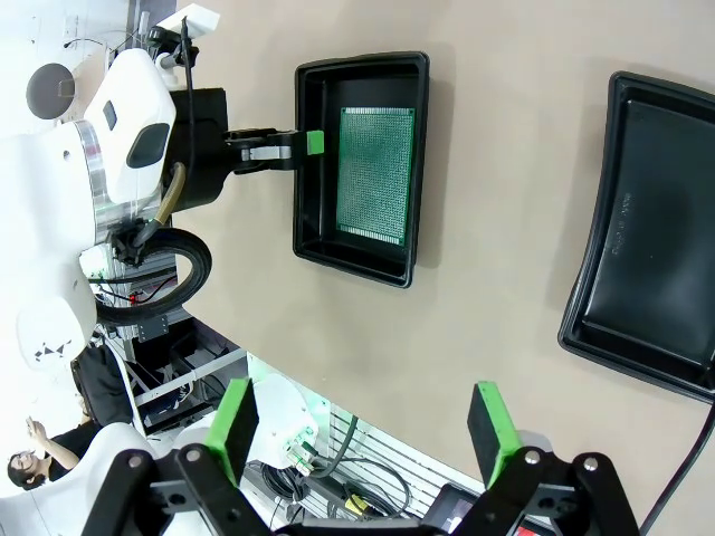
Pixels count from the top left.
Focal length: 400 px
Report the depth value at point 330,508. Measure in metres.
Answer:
0.786 metres
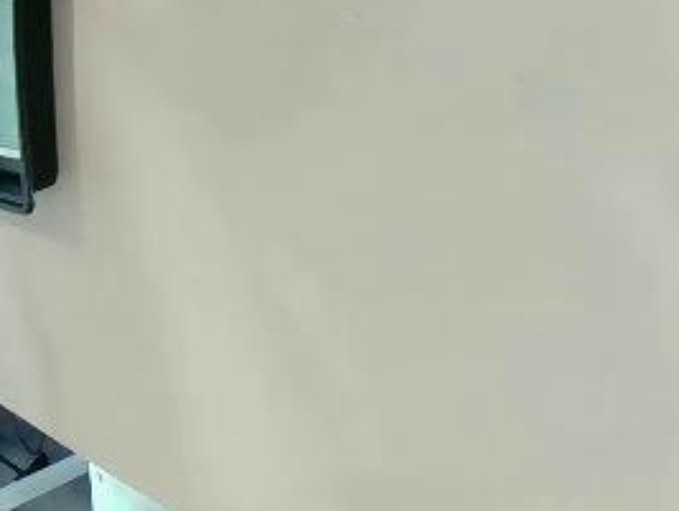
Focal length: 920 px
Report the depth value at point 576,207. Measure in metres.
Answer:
0.318 metres
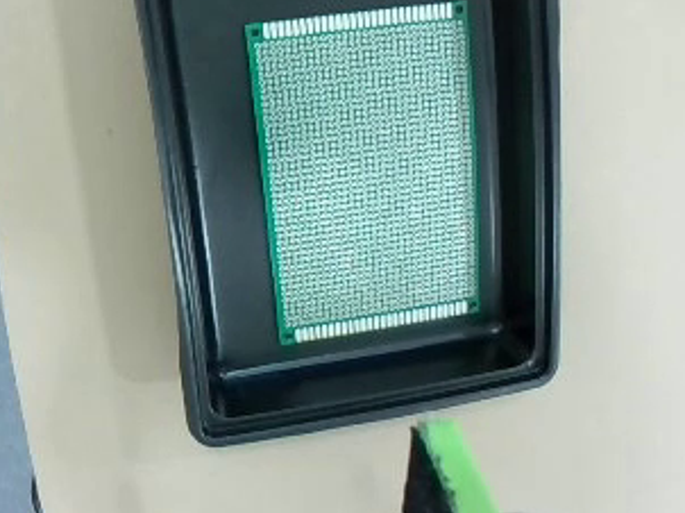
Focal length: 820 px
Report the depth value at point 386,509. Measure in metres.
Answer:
0.353 metres
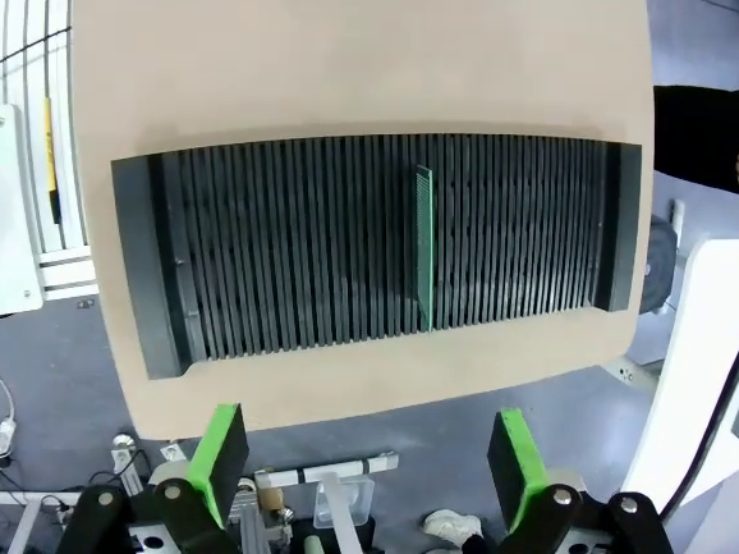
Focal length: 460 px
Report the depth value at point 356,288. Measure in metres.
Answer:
0.390 metres
